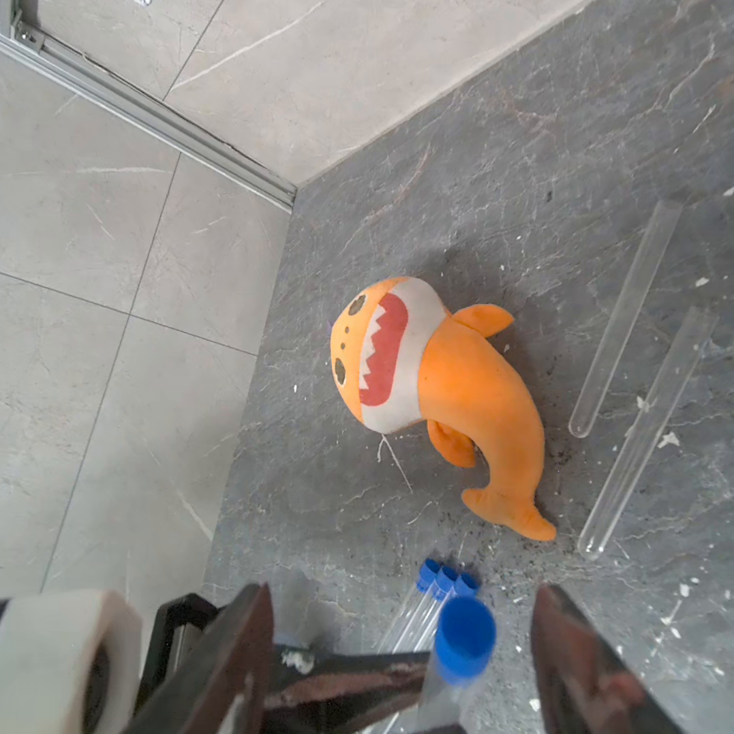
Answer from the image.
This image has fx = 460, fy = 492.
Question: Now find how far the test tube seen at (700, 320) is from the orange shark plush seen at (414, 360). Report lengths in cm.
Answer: About 17.9cm, straight-line.

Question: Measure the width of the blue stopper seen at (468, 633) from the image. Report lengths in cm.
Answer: 1.5cm, roughly.

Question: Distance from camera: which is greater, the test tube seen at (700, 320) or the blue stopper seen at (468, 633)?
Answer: It would be the test tube.

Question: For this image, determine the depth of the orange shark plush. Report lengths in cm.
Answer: It's 32.9cm away.

